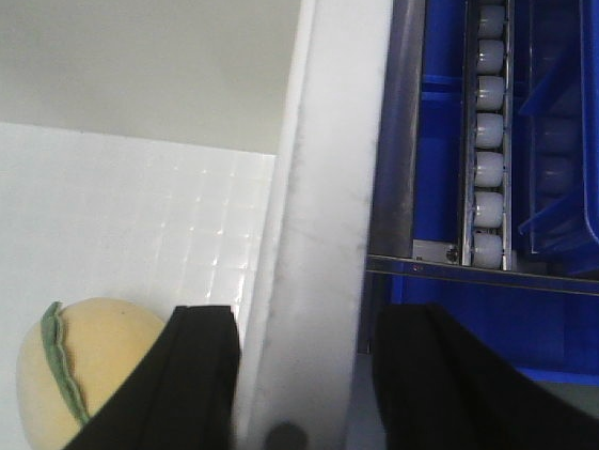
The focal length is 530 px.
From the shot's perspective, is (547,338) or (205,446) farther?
(547,338)

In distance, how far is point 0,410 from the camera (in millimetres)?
310

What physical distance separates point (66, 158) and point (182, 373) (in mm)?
305

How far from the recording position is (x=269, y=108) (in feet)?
0.928

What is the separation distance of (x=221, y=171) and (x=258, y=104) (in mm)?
69

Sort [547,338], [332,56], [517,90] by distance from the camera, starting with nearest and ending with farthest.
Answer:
[332,56]
[517,90]
[547,338]

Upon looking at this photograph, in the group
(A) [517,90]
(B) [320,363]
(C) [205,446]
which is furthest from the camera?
(A) [517,90]

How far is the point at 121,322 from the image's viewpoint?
0.878 feet

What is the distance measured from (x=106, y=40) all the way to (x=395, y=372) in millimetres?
215

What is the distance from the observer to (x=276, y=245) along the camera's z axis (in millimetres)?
97

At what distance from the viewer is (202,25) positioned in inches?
8.63

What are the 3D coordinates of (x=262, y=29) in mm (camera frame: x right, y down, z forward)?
(-16, -82, 218)

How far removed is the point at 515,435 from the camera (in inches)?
2.61

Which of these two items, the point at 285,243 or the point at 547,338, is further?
the point at 547,338

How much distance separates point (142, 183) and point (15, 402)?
14.4 cm

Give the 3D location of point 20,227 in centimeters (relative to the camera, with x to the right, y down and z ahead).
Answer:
(-17.6, 0.1, 33.9)

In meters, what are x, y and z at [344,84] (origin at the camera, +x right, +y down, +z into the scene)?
(0.009, -0.029, 0.107)

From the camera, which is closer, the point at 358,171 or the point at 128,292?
the point at 358,171

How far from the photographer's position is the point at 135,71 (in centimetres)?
26.7

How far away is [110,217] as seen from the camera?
0.332 metres

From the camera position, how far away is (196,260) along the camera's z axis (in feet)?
1.058

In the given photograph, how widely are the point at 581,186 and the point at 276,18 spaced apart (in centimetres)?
18.3
